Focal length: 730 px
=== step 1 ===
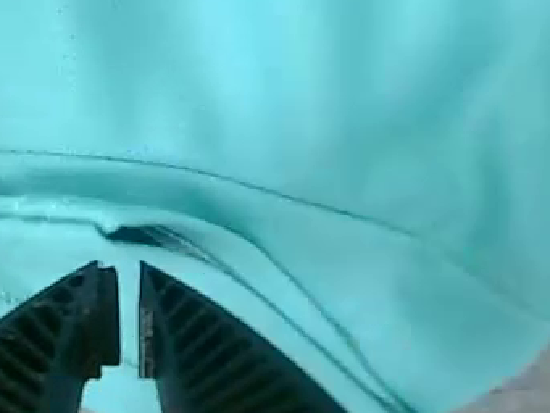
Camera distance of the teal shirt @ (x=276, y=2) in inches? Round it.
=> 6
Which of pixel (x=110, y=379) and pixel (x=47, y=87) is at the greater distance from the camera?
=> pixel (x=110, y=379)
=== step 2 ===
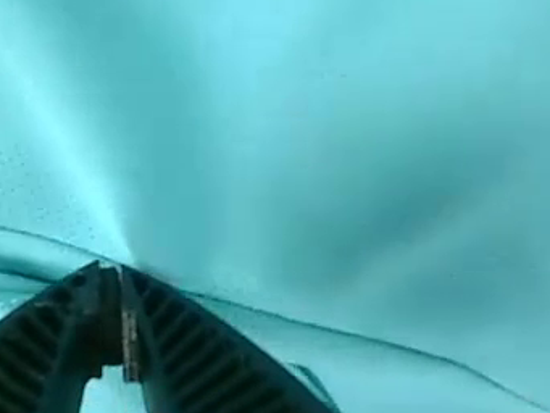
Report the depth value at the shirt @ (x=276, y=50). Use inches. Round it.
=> 5
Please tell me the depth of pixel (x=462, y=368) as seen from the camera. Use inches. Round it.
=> 6
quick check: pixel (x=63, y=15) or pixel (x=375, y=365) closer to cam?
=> pixel (x=63, y=15)
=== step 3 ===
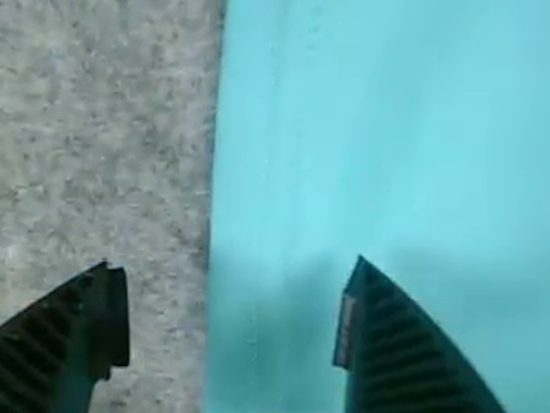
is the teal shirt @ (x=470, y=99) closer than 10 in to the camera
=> yes
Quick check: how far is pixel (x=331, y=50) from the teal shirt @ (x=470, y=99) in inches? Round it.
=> 1
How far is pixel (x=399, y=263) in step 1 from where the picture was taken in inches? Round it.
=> 7
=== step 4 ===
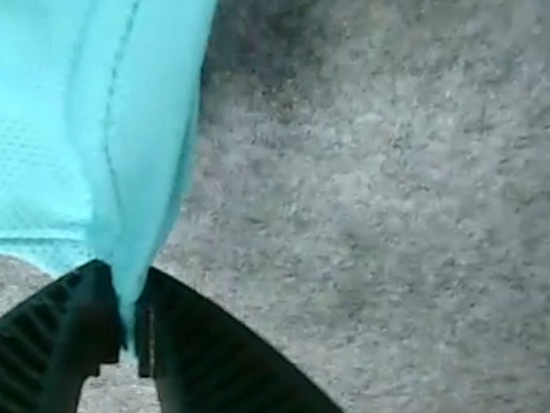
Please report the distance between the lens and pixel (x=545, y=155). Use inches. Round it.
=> 6
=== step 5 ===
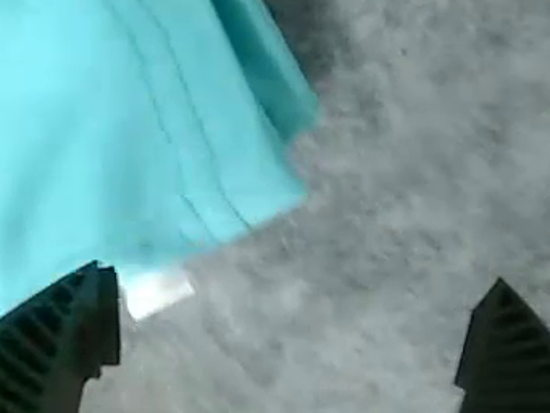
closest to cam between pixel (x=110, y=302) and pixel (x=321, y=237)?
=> pixel (x=110, y=302)
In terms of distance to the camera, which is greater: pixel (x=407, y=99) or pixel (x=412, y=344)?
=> pixel (x=412, y=344)
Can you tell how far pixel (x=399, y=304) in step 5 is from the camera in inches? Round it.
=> 6
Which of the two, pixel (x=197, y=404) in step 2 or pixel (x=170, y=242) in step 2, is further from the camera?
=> pixel (x=170, y=242) in step 2
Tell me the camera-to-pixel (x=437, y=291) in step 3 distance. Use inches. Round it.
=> 6
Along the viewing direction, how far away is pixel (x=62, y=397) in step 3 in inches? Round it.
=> 4
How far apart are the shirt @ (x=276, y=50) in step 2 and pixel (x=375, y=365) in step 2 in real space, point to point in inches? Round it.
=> 3
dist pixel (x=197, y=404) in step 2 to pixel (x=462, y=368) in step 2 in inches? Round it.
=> 3
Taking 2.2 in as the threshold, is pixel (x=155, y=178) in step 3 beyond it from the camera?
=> yes
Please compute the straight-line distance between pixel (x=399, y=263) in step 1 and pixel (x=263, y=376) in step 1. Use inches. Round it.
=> 3
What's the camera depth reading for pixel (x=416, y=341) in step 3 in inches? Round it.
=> 4
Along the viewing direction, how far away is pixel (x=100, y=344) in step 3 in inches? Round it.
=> 5
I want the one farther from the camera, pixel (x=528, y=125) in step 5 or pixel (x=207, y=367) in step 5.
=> pixel (x=207, y=367) in step 5
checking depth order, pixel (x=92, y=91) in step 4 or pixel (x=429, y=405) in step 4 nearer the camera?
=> pixel (x=92, y=91) in step 4
